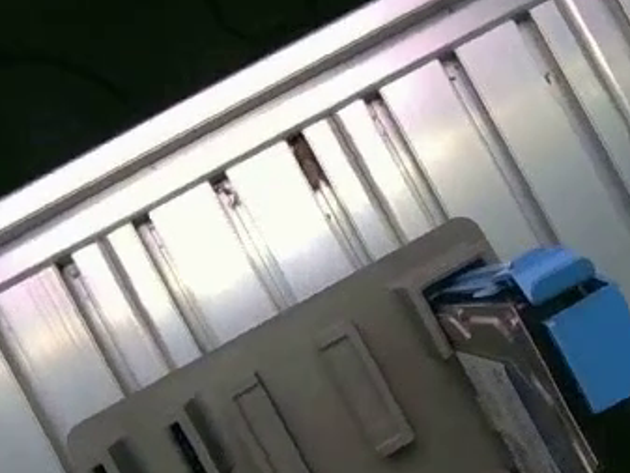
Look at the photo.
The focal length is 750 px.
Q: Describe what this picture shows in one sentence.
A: A flat grey-brown plate with slots and a blue-and-black part at its right end sits in front of a shiny silver slatted surface, with darkness behind.
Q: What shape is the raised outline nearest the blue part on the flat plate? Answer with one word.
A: Rectangle
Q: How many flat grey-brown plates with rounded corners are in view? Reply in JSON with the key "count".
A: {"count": 1}
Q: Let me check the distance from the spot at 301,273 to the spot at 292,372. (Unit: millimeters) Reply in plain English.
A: They're about 45 millimetres apart.
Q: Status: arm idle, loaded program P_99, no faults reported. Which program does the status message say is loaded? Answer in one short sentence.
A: The loaded program is P_99.
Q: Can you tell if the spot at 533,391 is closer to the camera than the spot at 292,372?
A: Yes
